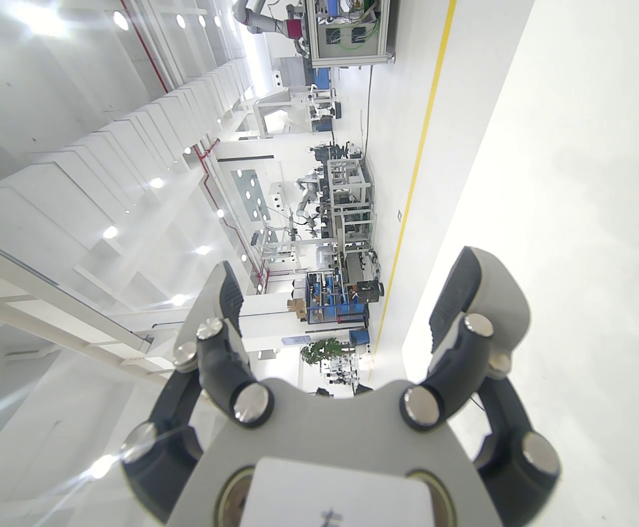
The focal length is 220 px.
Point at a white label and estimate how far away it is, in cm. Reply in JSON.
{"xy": [289, 493], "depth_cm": 4.5}
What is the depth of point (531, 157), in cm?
24.6
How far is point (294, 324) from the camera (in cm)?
544.3
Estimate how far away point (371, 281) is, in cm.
412.9
